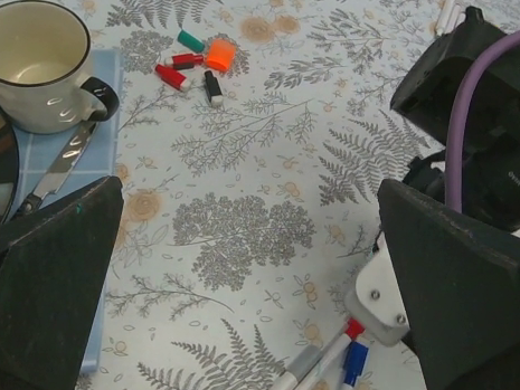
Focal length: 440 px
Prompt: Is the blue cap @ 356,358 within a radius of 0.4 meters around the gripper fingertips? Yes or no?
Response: Yes.

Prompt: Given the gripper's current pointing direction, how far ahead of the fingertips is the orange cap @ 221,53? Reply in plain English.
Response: The fingertips would come level with the orange cap @ 221,53 after a forward move of 11.5 inches.

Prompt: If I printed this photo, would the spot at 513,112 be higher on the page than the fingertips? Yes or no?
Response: Yes.

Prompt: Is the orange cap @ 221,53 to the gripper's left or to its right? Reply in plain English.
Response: Measured against the claw, the orange cap @ 221,53 lies left.

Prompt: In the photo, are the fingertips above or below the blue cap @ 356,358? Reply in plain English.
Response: The fingertips appear above the blue cap @ 356,358 in the photo.

